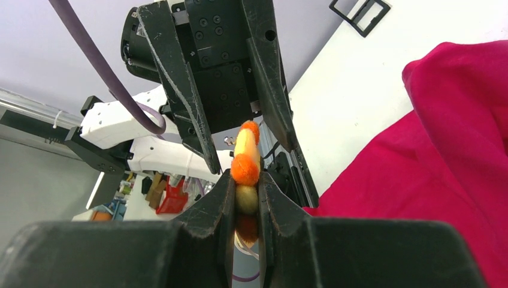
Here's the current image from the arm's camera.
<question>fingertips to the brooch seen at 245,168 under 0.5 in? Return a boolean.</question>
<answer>False</answer>
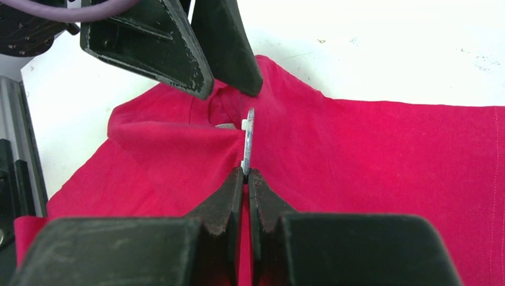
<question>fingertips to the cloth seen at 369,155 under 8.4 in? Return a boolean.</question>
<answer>True</answer>
